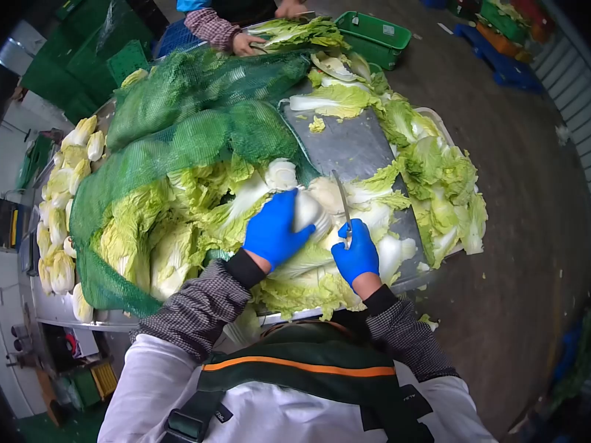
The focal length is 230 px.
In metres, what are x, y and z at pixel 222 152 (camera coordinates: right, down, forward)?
(-0.176, -0.167, 0.511)

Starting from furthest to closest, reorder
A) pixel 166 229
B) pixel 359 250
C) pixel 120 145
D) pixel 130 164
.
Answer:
pixel 120 145 → pixel 166 229 → pixel 130 164 → pixel 359 250

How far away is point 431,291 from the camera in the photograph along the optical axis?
111.1 cm

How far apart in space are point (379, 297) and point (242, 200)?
0.379m

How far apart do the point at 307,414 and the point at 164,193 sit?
51.0 centimetres

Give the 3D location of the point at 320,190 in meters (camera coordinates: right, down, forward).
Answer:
(0.054, -0.067, 0.480)

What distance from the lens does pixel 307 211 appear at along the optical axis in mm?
397

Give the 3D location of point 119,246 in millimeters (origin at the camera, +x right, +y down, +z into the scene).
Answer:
(-399, 53, 398)

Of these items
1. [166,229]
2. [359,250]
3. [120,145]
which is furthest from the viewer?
[120,145]

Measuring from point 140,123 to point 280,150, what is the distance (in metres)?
0.430

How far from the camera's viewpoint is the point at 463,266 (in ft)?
3.470

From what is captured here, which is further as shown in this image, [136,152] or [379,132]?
[379,132]

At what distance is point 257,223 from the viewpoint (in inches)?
14.22

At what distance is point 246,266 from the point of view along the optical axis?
33.6 centimetres

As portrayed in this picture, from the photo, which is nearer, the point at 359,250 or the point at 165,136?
the point at 359,250

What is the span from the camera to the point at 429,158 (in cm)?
57.0

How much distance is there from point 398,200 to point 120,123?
2.688 feet

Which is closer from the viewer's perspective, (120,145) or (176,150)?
(176,150)

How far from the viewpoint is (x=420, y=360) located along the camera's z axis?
0.260 meters

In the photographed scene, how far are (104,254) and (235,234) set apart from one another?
346 millimetres

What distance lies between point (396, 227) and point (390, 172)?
13.5 centimetres

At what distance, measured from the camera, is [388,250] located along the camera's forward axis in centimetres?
47.3

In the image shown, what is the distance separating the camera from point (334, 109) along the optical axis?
1.891 ft
